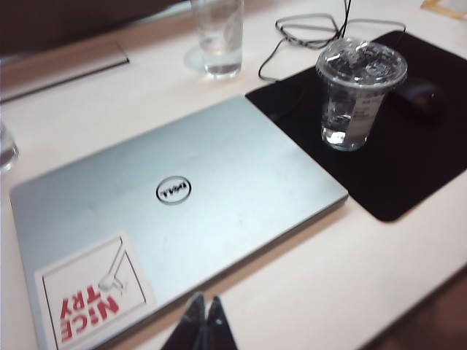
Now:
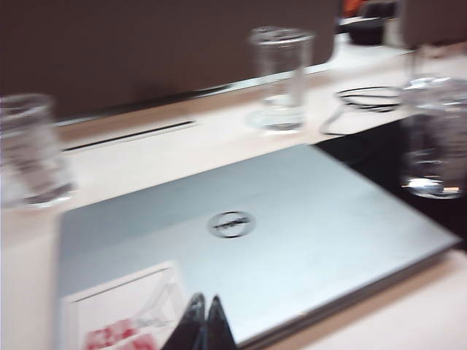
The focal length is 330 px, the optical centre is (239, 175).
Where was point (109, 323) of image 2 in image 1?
[76, 291]
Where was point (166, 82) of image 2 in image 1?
[93, 12]
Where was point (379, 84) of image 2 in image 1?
[318, 10]
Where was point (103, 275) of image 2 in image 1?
[66, 247]
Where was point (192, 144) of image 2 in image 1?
[131, 92]
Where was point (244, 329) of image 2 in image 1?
[187, 283]
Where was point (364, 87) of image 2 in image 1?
[304, 13]
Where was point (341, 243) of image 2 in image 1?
[262, 203]
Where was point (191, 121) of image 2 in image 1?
[128, 60]
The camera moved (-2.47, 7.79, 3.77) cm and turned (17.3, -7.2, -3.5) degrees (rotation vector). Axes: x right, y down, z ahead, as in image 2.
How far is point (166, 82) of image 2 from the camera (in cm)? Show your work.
Match in image 1: (93, 12)
Lens distortion: small
With the camera's turn undone = (93, 12) rotated by (-17.3, 7.2, 3.5) degrees = (157, 121)
Parallax in y = 121 - 82 = 39 px
Pixels from centre = 121 - 175 = -54 px
Depth = (focal length × move down - pixels from centre × move ahead) / parallax = (330 × 7.79 - (-54) × 3.77) / 39 = (2570.7 - (-203.58)) / 39 = 2774.28 / 39 = 71.1 cm
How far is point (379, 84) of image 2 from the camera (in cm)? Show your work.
Match in image 1: (318, 10)
Lens distortion: small
With the camera's turn undone = (318, 10) rotated by (-17.3, 7.2, 3.5) degrees = (360, 123)
Parallax in y = 123 - 84 = 39 px
Pixels from centre = 123 - 175 = -52 px
Depth = (focal length × move down - pixels from centre × move ahead) / parallax = (330 × 7.79 - (-52) × 3.77) / 39 = (2570.7 - (-196.04)) / 39 = 2766.74 / 39 = 70.9 cm
